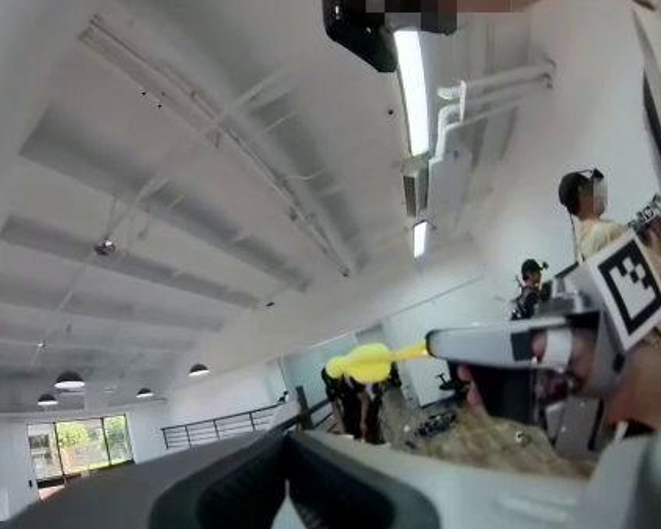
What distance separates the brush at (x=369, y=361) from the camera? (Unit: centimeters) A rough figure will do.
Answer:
It's roughly 22 centimeters from the lens.
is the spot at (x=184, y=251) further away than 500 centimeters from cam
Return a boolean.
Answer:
False
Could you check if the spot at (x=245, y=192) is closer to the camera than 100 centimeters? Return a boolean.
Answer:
False
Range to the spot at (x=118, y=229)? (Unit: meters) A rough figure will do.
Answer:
Depth: 2.41 meters.
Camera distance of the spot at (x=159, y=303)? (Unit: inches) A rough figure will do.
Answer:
It's 171 inches away.
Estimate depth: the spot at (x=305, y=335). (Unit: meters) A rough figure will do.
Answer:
I'd estimate 5.82 meters.
